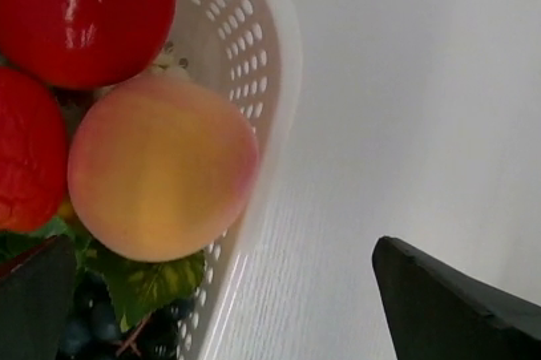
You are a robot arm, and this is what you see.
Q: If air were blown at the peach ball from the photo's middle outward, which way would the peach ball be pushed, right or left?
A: Left.
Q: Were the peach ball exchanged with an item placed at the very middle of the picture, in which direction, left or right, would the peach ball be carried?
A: Right.
